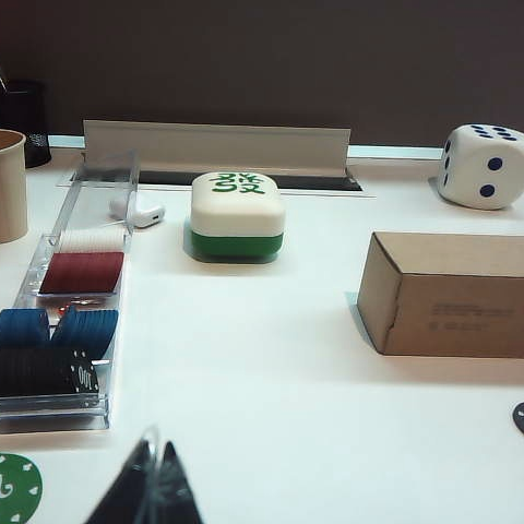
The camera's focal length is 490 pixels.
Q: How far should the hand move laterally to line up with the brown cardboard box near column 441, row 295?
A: 16.6 cm right
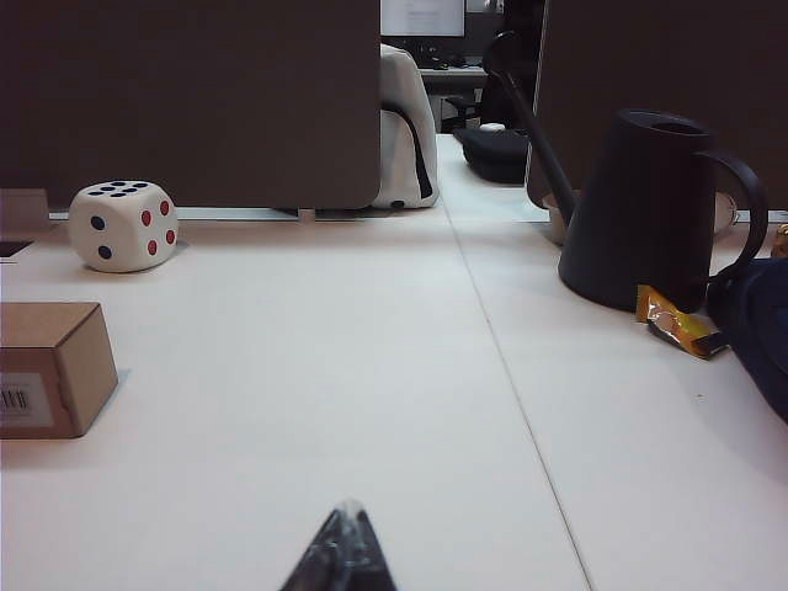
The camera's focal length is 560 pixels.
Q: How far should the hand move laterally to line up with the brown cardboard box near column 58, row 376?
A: 20.4 cm left
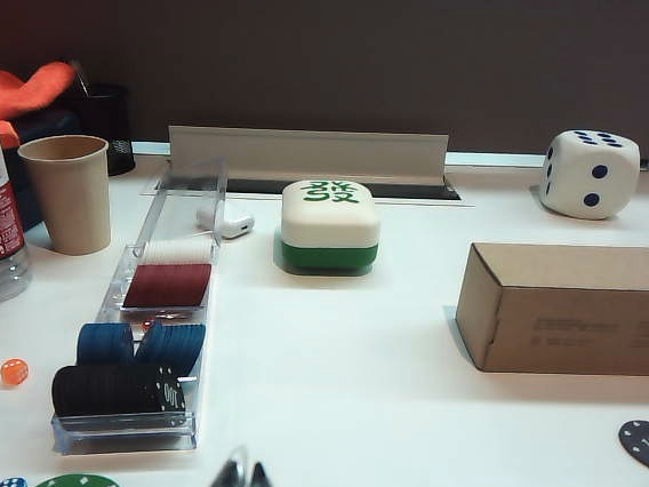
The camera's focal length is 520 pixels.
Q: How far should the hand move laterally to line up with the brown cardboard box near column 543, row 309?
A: 16.6 cm right
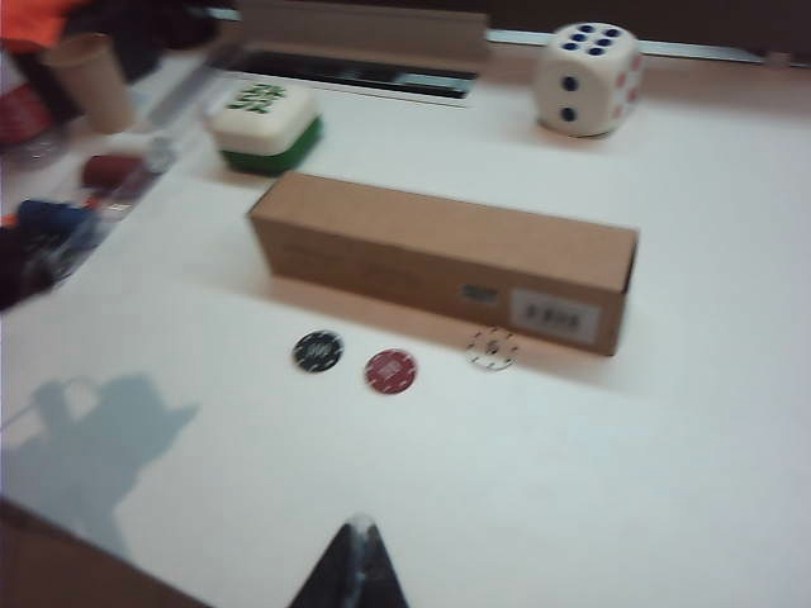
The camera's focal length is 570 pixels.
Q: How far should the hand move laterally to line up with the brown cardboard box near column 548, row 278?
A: 9.3 cm right
